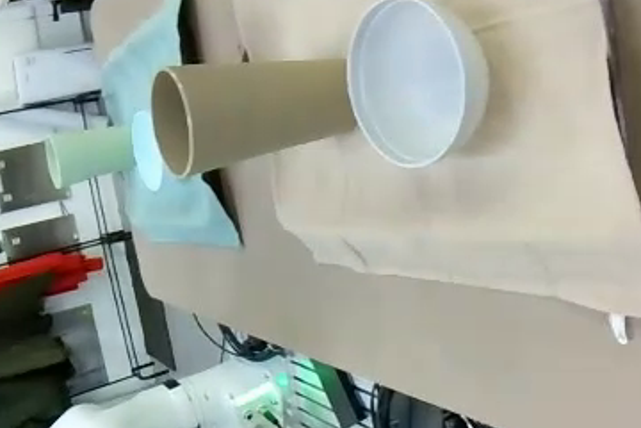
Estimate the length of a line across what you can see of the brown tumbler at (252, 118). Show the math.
Physical size ~ 7.4 cm
Opposite edges: (242, 62), (259, 155)
Size in the image = sqrt((259 - 242)**2 + (155 - 62)**2) = 95 px
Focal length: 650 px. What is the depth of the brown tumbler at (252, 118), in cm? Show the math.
Depth = focal length * physical size / size in the image = 650 * 7.4 / 95 = 50.6 cm
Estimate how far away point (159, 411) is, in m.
1.088
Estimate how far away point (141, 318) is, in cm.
465.5
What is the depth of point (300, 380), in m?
1.103
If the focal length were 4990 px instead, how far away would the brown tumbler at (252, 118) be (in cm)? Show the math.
Depth = focal length * physical size / size in the image = 4990 * 7.4 / 95 = 388.7 cm
